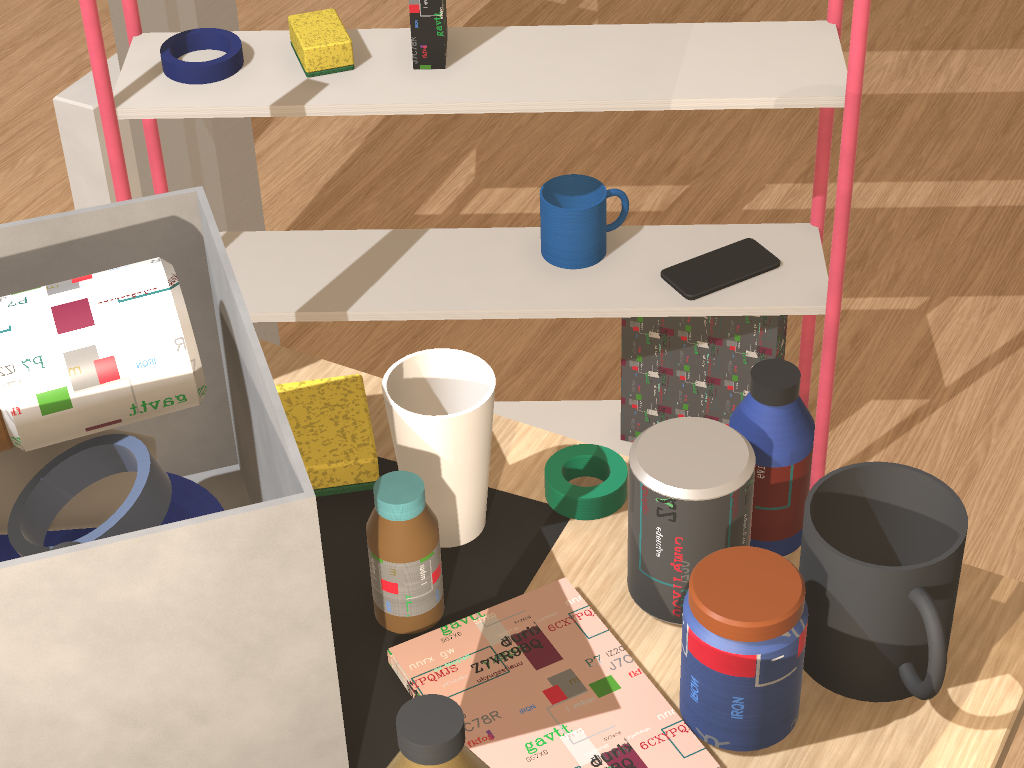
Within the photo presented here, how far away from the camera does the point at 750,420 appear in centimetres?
114.5

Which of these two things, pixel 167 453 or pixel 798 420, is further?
pixel 167 453

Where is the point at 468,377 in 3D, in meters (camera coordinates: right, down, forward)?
(-0.027, -0.004, 1.190)

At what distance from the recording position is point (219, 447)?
49.81 inches

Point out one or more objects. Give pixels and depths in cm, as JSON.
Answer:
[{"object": "jar", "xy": [743, 648], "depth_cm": 101.8}, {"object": "cup", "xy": [445, 438], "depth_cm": 114.5}]

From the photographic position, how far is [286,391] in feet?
4.27

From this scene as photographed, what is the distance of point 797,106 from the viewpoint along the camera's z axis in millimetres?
2235

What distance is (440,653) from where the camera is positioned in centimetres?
112.4

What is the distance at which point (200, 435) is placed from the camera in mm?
1254

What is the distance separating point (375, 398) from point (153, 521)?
30.6 centimetres

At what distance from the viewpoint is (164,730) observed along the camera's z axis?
3.233 ft

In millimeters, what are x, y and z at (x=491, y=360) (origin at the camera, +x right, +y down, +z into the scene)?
(-31, -35, 2863)

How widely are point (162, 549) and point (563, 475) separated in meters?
0.39

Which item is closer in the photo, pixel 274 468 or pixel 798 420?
pixel 274 468

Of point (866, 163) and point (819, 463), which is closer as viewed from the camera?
point (819, 463)

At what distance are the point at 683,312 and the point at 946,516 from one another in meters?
1.34

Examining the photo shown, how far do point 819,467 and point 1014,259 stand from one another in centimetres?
68.0

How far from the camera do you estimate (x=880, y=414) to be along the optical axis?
107.73 inches
